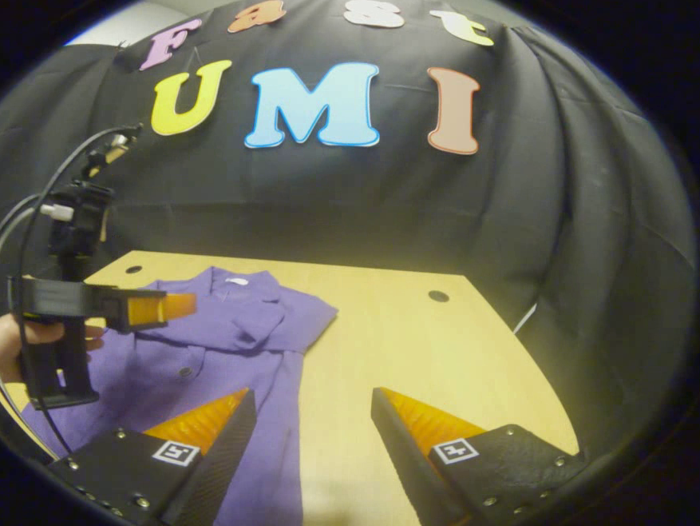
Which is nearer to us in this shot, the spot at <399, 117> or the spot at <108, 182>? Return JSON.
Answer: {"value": "spot at <399, 117>"}
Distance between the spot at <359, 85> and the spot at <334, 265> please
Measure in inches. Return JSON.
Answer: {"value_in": 20.8}
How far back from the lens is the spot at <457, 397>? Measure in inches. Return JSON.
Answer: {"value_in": 11.1}
